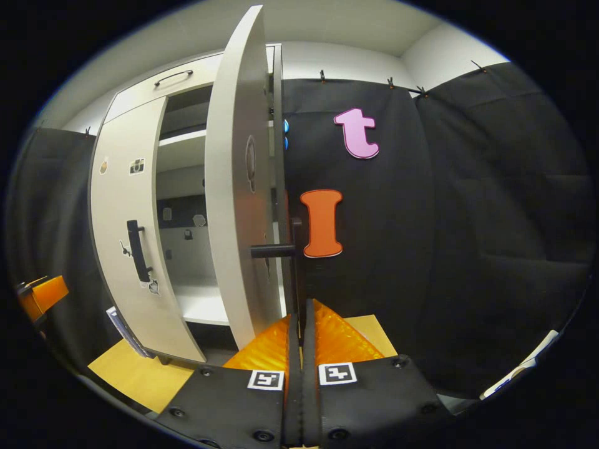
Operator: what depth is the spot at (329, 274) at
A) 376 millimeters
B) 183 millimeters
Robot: A)
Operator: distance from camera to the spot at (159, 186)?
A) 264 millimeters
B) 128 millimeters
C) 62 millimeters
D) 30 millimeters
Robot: A)
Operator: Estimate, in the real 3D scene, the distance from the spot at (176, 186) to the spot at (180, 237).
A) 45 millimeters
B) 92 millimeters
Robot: B)
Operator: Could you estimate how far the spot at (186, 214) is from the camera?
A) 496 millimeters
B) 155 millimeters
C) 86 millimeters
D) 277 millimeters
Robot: D)
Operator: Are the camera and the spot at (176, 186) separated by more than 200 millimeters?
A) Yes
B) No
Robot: A)
